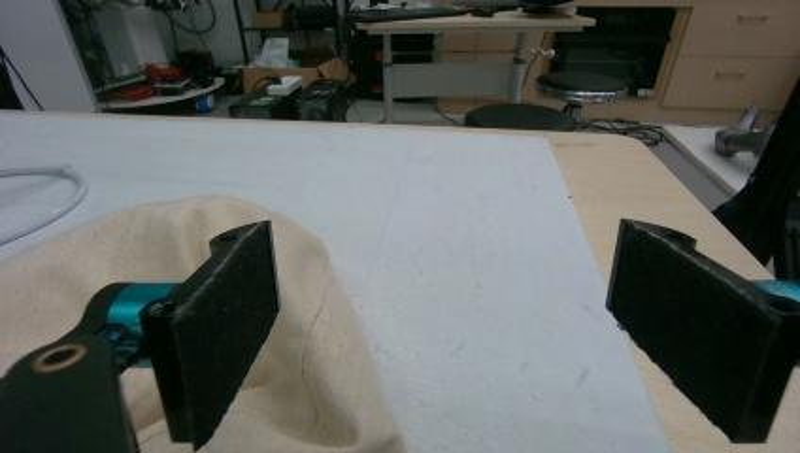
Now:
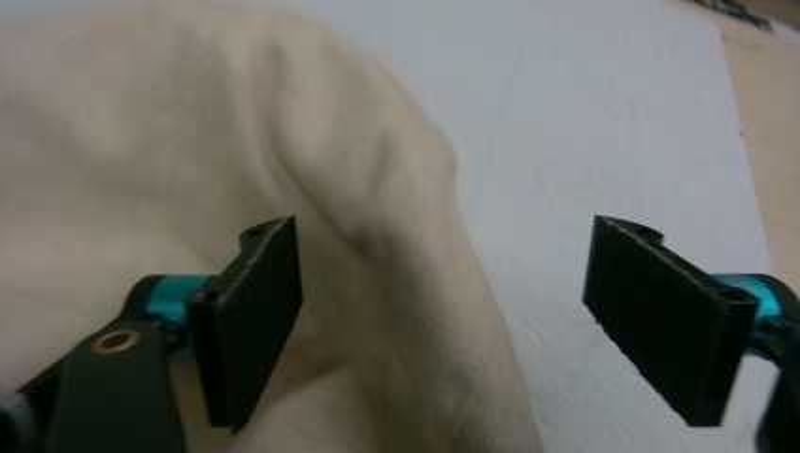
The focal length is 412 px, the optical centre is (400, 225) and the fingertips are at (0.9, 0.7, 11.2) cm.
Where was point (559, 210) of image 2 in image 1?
[428, 274]
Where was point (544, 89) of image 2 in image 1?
[415, 207]
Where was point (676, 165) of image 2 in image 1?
[518, 227]
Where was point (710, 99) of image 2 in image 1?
[543, 182]
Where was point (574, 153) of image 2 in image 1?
[439, 239]
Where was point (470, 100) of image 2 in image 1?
[360, 227]
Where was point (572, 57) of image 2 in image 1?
[436, 183]
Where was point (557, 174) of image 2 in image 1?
[426, 254]
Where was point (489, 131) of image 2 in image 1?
[375, 241]
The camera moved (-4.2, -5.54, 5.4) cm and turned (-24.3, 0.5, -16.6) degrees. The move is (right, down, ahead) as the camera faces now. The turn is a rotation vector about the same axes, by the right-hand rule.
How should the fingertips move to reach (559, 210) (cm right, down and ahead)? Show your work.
In image 1: (428, 274)
Lens distortion: small
Without the rotation = (428, 274) rotated by (24.3, -0.5, 16.6) degrees = (436, 103)
Disparity in x = 436 − 559 = -123 px
Pixels from centre = 436 − 400 = 36 px
Depth = (focal length × move right − pixels from centre × move ahead) / disparity = (412 × (-4.2) − 36 × 5.4) / (-123) = (-1730.4 − 194.4) / (-123) = -1924.8 / (-123) = 15.6 cm
Right of the camera = (x − centre x) × depth / focal length = (559 − 400) × 15.6 / 412 = 6.0 cm
Down from the camera = (y − centre y) × depth / focal length = (210 − 225) × 15.6 / 412 = -0.6 cm
Offset = (right, down, depth) − fingertips = (6.0, -0.6, 15.6) − (0.9, 0.7, 11.2) = (5.1, -1.3, 4.4) cm
Between the fingers? no
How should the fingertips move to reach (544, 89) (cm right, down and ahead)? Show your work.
In image 1: (415, 207)
Lens distortion: small
Without the rotation = (415, 207) rotated by (24.3, -0.5, 16.6) degrees = (445, 25)
Disparity in x = 445 − 544 = -99 px
Pixels from centre = 445 − 400 = 45 px
Depth = (focal length × move right − pixels from centre × move ahead) / disparity = (412 × (-4.2) − 45 × 5.4) / (-99) = (-1730.4 − 243) / (-99) = -1973.4 / (-99) = 19.9 cm
Right of the camera = (x − centre x) × depth / focal length = (544 − 400) × 19.9 / 412 = 7.0 cm
Down from the camera = (y − centre y) × depth / focal length = (89 − 225) × 19.9 / 412 = -6.6 cm
Offset = (right, down, depth) − fingertips = (7.0, -6.6, 19.9) − (0.9, 0.7, 11.2) = (6.1, -7.3, 8.7) cm
Between the fingers? no
